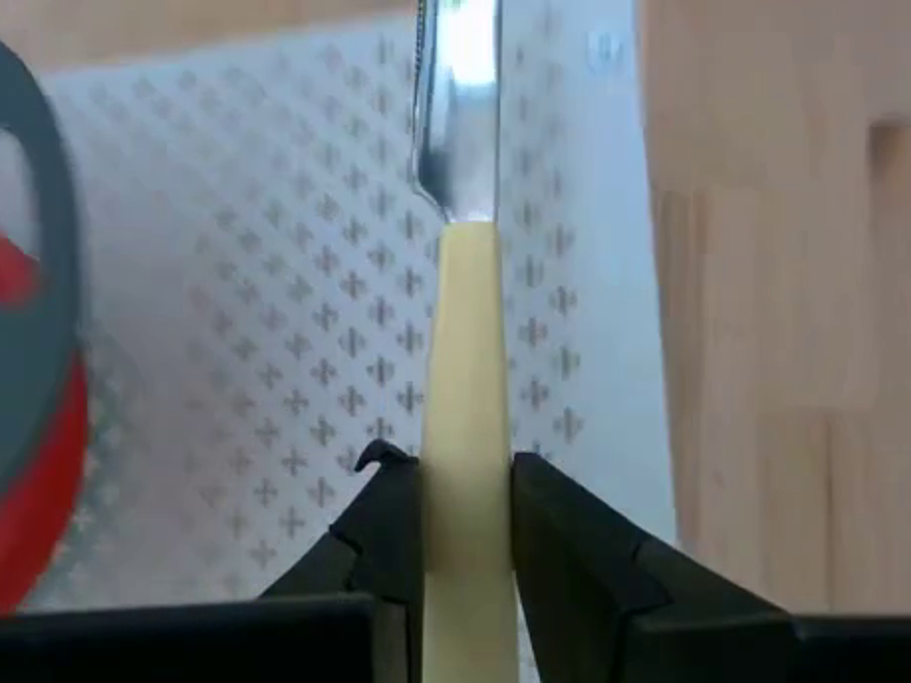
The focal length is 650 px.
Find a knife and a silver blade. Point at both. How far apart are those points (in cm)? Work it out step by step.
Knife: pixel (467, 378), depth ≈ 10.6 cm
Silver blade: pixel (459, 100), depth ≈ 12.1 cm
Difference in the image plane ≈ 5.2 cm
Depth difference = 12.1 - 10.6 = 1.5 cm
Distance = √(difference in the image plane² + depth difference²) = √(5.2² + 1.5²) = 5.4 cm
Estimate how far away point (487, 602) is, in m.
0.10
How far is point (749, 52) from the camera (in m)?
0.30
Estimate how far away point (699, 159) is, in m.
0.29
